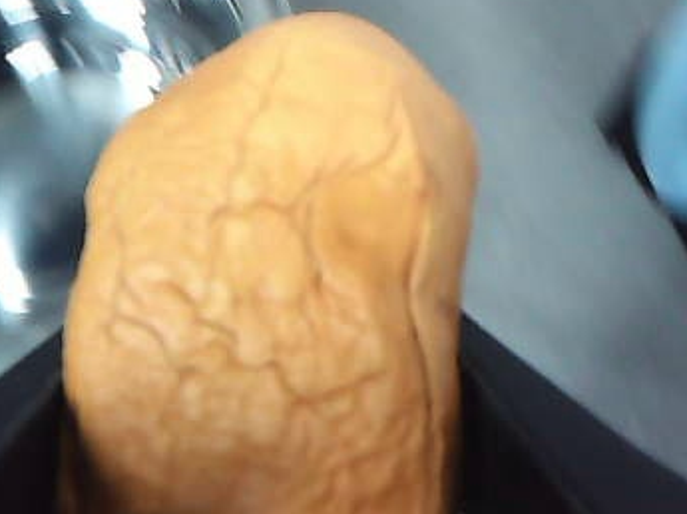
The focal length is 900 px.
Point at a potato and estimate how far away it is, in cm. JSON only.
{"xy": [257, 443], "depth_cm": 9.1}
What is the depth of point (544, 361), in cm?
42.1
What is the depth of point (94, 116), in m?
0.464
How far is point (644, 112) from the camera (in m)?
0.375
